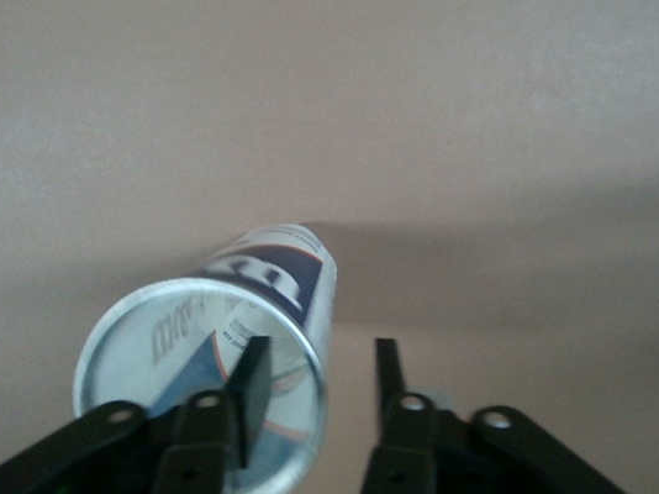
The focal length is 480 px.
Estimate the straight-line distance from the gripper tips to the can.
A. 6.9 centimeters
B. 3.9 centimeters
A

